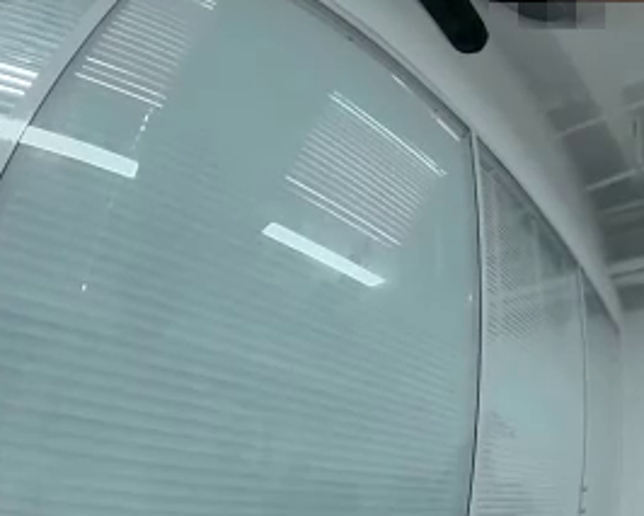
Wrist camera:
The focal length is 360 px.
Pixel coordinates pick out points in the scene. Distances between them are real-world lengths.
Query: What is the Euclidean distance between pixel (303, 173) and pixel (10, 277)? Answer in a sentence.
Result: Between pixel (303, 173) and pixel (10, 277), the distance is 53.2 cm.
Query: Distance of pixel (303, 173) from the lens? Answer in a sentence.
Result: The scene depth at pixel (303, 173) is 74.8 cm.
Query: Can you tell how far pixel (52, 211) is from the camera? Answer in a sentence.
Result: The camera is separated from pixel (52, 211) by 44.7 cm.
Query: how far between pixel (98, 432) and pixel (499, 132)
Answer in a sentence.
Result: Measured in 3D, the distance from pixel (98, 432) to pixel (499, 132) is 172.8 cm.
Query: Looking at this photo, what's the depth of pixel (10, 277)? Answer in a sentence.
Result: Pixel (10, 277) lies at roughly 38.5 cm from the camera.
